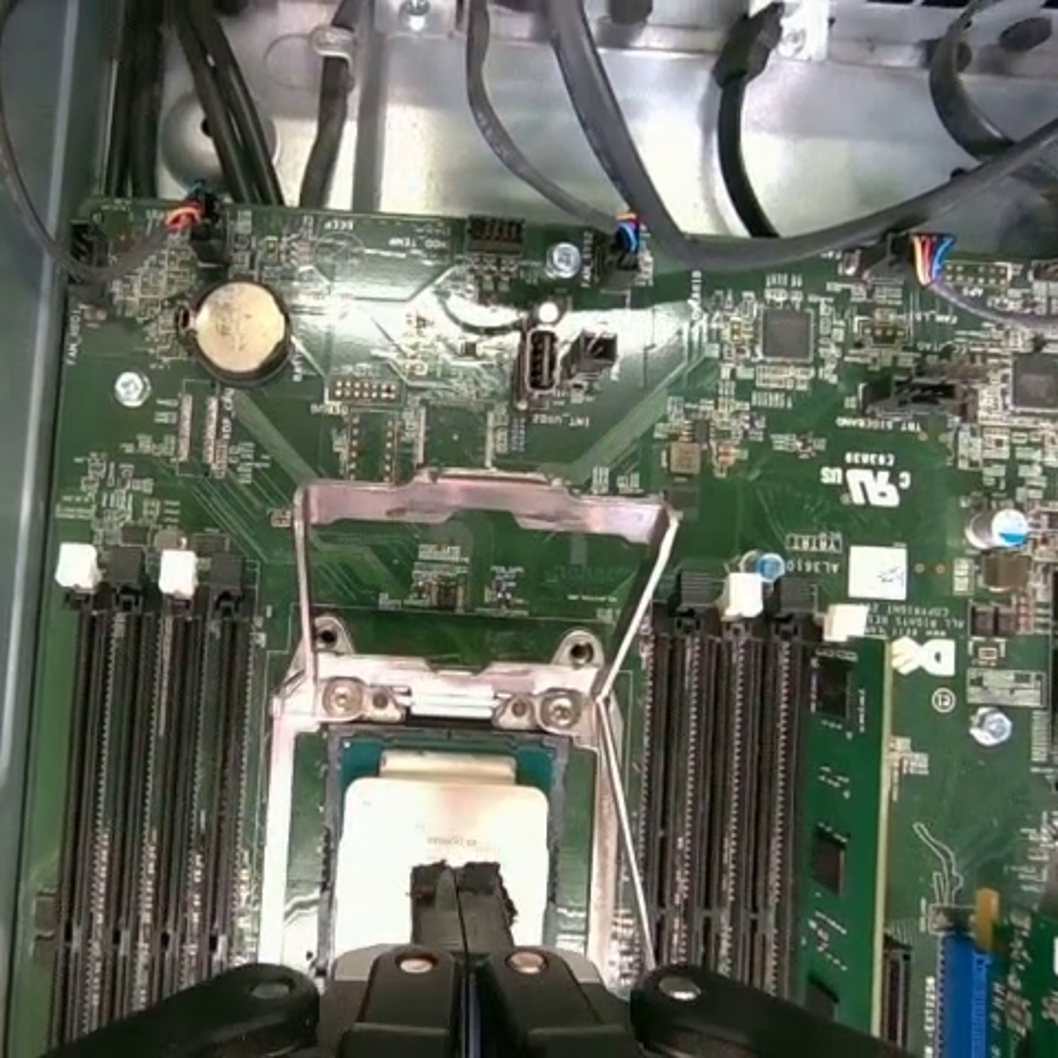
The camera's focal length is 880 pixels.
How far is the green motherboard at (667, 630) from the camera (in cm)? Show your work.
True span ≈ 22.4 cm
Edges: (42, 630), (1054, 630)
Span in the image = 1054 - 42 = 1012 px
Depth = focal length · true span / span in the image = 880 · 22.4 / 1012 = 19.5 cm
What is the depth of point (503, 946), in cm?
12.2
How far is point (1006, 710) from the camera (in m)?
0.19
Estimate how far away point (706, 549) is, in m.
0.19
